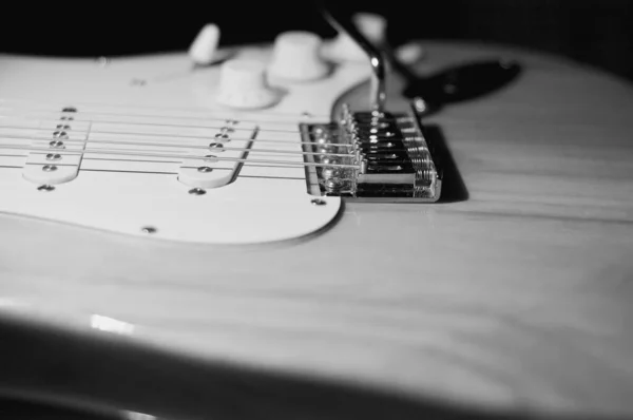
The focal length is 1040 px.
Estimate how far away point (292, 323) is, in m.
0.283
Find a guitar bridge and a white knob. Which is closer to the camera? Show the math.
Guitar bridge: pixel (371, 157), depth ~ 33.7 cm
White knob: pixel (245, 86), depth ~ 38.3 cm
Compare the depths: 33.7 < 38.3
Closer: guitar bridge
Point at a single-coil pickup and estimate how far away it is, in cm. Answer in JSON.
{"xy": [217, 156], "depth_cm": 34.4}
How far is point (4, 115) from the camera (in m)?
0.365
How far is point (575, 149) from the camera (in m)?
0.377
